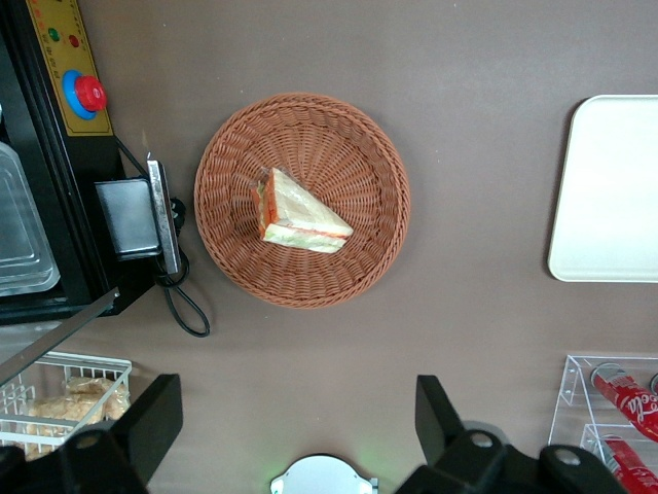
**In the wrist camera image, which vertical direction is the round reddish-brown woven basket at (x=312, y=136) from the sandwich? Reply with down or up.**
up

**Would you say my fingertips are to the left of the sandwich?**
no

